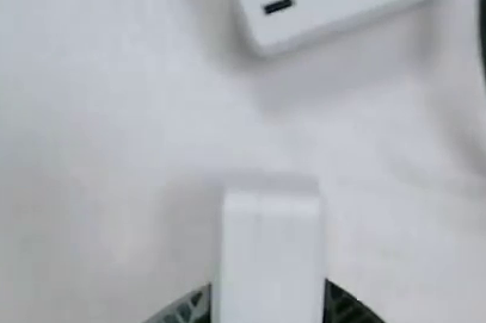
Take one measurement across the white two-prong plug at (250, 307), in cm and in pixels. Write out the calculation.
Actual size ≈ 2.2 cm
Opposite edges: (212, 305), (321, 312)
Size in the image = √((321 - 212)² + (312 - 305)²) = 109 px
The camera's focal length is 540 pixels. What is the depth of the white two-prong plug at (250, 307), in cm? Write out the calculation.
Depth = focal length × actual size / size in the image = 540 × 2.2 / 109 = 10.9 cm
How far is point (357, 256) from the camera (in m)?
0.122
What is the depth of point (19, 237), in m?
0.137
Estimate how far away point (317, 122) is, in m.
0.120
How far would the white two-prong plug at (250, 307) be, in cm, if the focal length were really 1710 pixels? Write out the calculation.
Depth = focal length × actual size / size in the image = 1710 × 2.2 / 109 = 34.5 cm
